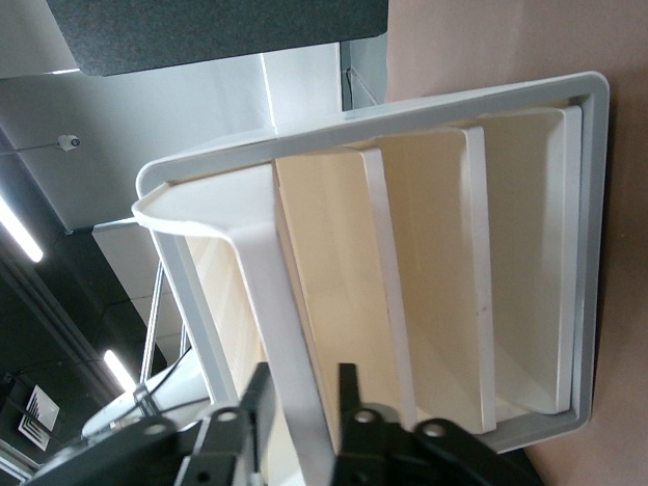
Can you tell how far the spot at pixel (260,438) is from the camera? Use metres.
Close to 0.128 metres.
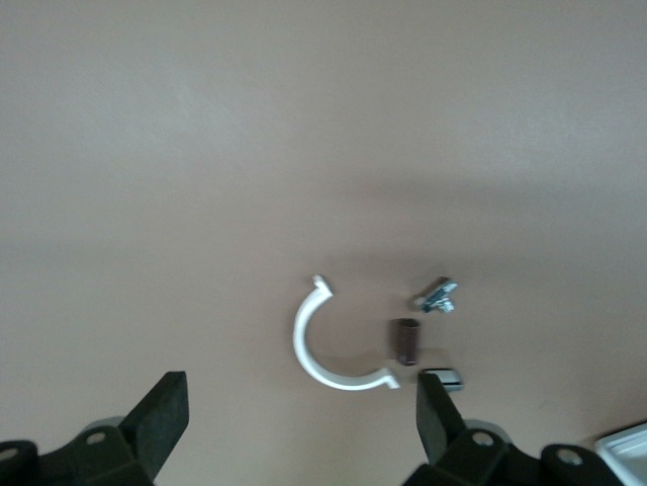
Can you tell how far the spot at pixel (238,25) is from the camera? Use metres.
Close to 0.466 metres.
